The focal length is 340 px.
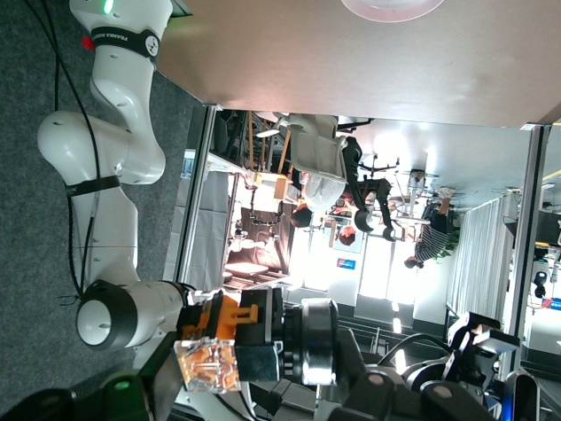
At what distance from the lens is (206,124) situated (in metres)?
1.40

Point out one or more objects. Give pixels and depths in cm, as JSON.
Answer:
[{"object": "orange switch", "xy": [228, 317], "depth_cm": 14.0}]

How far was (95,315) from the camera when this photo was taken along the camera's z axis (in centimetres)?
49.6

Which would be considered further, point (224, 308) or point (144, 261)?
point (144, 261)

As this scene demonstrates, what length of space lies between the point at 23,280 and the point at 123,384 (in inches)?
35.39

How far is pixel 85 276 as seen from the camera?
564mm

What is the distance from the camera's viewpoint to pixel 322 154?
79.87 inches

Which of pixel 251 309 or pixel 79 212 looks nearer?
pixel 251 309

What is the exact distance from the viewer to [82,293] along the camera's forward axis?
0.56 meters

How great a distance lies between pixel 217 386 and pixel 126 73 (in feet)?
2.18

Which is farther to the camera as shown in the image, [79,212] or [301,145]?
[301,145]

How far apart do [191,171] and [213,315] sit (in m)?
1.29

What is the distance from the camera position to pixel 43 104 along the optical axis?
2.628 feet

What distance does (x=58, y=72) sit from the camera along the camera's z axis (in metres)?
0.81

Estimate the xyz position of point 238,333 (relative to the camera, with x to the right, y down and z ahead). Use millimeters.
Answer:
(-16, 49, 135)

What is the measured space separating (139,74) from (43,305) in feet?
2.07

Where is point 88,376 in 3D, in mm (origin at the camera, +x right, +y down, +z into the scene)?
(-588, 507, 1037)

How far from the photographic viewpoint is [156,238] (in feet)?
4.27
